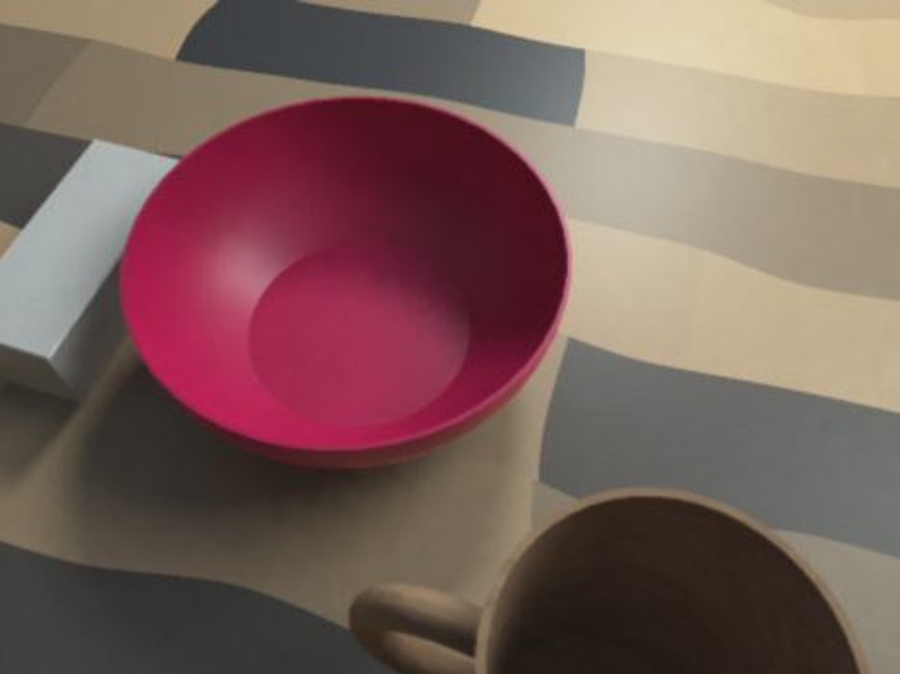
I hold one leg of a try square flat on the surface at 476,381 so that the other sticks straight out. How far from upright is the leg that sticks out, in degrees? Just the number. 39
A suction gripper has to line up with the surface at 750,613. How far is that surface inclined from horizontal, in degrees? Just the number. 86
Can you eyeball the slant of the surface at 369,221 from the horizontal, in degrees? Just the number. 36
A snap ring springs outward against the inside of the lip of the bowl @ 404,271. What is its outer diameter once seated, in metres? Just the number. 0.141
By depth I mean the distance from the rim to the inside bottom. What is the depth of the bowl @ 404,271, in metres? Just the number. 0.047
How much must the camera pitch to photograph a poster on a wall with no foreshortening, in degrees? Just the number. 57
